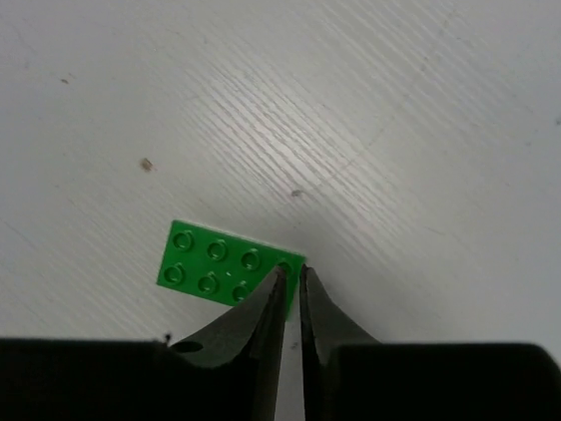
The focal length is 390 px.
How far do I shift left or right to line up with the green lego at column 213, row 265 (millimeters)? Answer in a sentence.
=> Laterally, the green lego at column 213, row 265 lies away from the gripper tips by 38 millimeters to the left.
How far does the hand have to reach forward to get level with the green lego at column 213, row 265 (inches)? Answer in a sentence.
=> Along the tool axis, the green lego at column 213, row 265 sits beyond the tool tip by 0.8 inches.
